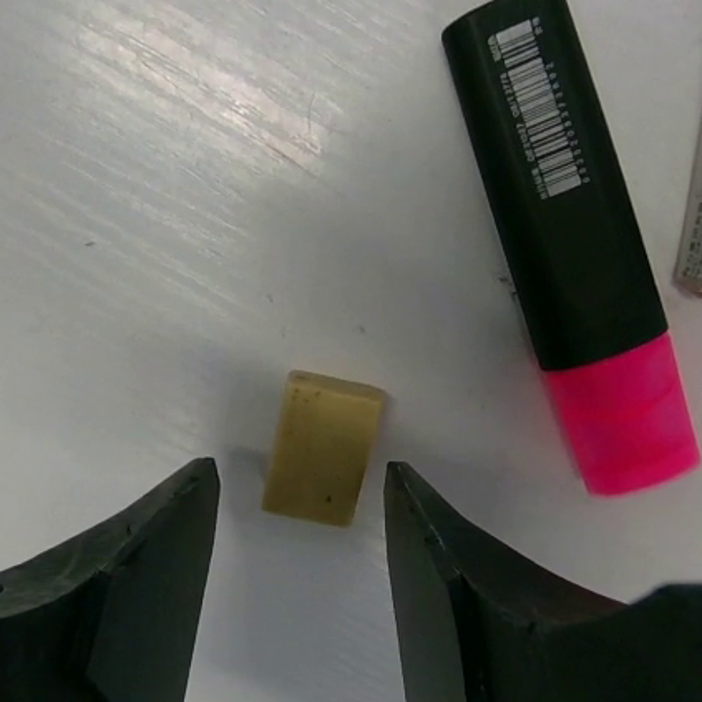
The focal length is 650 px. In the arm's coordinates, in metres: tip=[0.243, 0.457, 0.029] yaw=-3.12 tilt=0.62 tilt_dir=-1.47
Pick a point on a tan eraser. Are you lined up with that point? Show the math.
Tan eraser: at (329, 422)
Spot straight below the gripper: (297, 477)
Offset right in the image ≈ 0.006 m
Offset up in the image ≈ 0.013 m
Image right, in the arm's axes = (cos(yaw), sin(yaw)) = (cos(-3.12), sin(-3.12)) = (-1.000, -0.022)
Image up, in the arm's axes = (-sin(yaw), cos(yaw)) = (0.022, -1.000)
Move = offset right × image right + offset up × image up = 0.006 × (-1.000, -0.022) + 0.013 × (0.022, -1.000) = (-0.006, -0.013) m
New position = tip + move = (0.243, 0.457) + (-0.006, -0.013) = (0.237, 0.444) m
Length of the move = √((-0.006)² + (-0.013)²) = 0.014 m
Lined up (within 0.02 m)? 0.014 < 0.02, so yes
